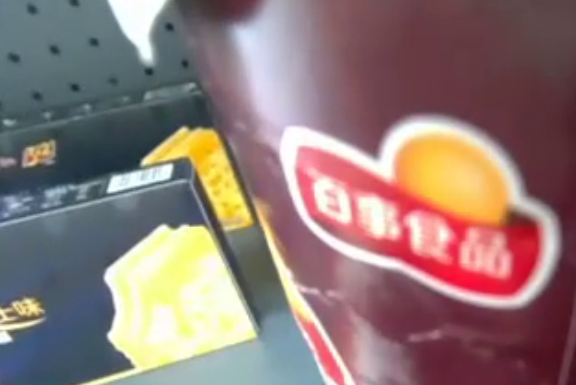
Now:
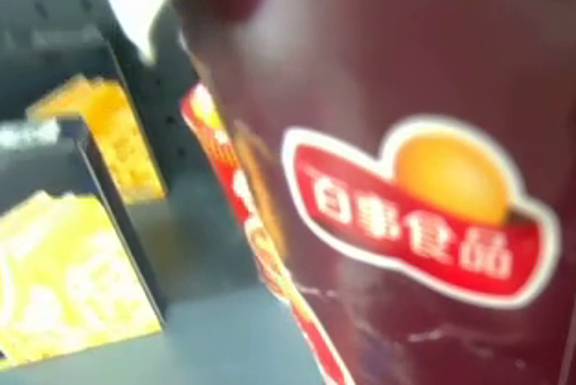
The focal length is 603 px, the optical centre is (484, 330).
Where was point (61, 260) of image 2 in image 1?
[177, 281]
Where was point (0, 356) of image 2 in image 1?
[130, 365]
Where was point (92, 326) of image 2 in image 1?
[202, 338]
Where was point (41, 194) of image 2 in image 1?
[162, 226]
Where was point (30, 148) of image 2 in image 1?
[153, 186]
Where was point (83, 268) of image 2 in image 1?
[194, 287]
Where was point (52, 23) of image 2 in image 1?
[159, 82]
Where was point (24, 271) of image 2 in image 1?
[148, 292]
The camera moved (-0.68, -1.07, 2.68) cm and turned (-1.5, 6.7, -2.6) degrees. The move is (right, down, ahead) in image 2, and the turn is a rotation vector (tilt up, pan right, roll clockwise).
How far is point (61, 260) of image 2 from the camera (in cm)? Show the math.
Match in image 1: (177, 281)
Lens distortion: too large to triangulate
Depth ~ 26.5 cm
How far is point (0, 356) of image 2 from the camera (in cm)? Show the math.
Match in image 1: (130, 365)
Lens distortion: too large to triangulate
Depth ~ 28.2 cm
